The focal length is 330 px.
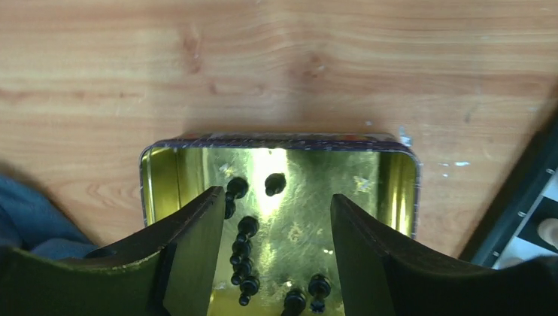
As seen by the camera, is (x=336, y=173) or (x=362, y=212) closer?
(x=362, y=212)

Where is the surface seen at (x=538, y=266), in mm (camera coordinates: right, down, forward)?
(28, 12, 34)

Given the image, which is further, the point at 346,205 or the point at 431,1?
the point at 431,1

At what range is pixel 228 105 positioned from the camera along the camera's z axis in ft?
0.796

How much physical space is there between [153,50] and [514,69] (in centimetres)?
25.0

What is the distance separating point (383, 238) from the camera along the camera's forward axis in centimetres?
8.9

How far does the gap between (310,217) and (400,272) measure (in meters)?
0.184

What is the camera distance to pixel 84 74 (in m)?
0.256

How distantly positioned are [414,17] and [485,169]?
0.374 ft

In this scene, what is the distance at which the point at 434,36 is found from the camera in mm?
211

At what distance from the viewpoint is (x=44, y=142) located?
0.905ft

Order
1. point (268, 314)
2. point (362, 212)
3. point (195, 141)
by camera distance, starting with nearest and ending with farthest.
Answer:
point (362, 212), point (195, 141), point (268, 314)

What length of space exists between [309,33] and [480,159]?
0.147 meters

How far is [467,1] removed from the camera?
0.667 ft

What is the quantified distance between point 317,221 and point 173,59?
6.41 inches

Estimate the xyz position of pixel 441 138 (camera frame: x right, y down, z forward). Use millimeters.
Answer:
(112, -13, 224)

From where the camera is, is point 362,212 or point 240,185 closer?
point 362,212

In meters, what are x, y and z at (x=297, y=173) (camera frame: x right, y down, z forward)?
(0.014, 0.011, 0.240)

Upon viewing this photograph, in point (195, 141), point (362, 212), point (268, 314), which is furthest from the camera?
point (268, 314)

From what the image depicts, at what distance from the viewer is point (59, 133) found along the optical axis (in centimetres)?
27.1

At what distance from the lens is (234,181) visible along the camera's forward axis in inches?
9.66

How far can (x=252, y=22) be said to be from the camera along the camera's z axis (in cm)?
22.7

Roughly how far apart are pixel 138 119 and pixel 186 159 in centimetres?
5.0
